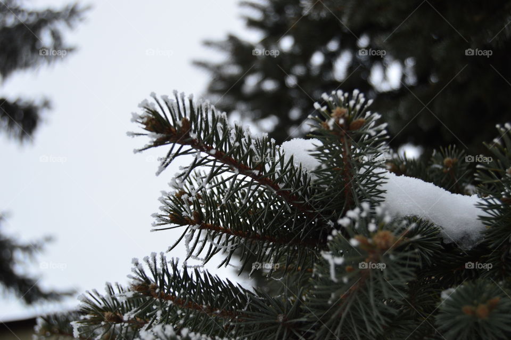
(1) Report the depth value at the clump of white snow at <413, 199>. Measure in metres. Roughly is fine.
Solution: 0.41 m.
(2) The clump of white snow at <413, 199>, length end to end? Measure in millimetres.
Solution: 170 mm.
